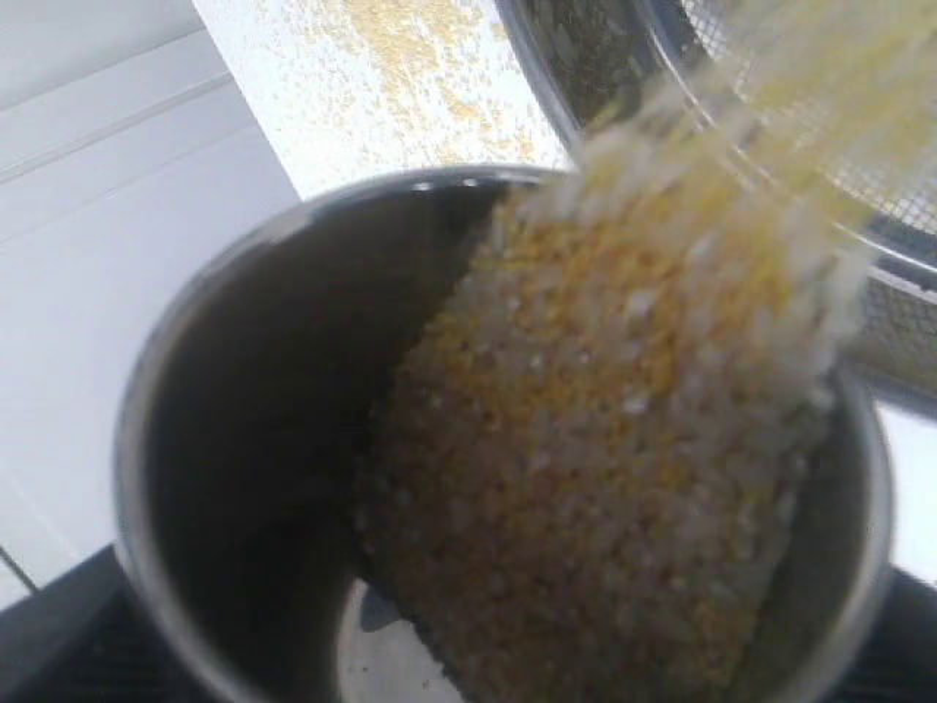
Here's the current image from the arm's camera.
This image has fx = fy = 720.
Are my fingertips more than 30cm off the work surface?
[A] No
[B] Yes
[A]
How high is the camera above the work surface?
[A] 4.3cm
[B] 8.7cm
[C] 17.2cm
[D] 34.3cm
[C]
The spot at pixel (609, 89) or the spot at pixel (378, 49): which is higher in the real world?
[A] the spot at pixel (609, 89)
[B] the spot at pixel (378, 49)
[A]
